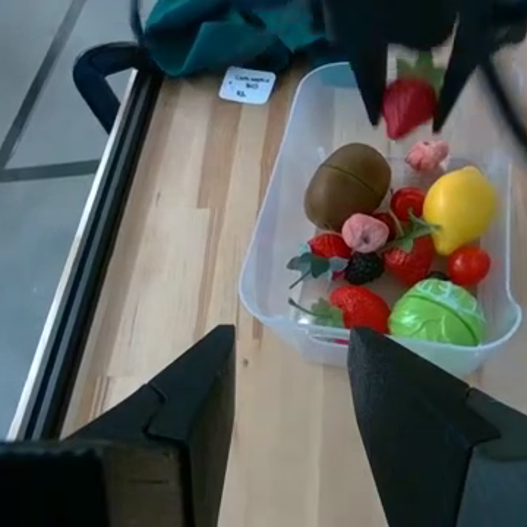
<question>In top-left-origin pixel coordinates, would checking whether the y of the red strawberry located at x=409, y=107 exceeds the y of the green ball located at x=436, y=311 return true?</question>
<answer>no</answer>
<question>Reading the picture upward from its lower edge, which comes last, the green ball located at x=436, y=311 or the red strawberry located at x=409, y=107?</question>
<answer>the red strawberry</answer>
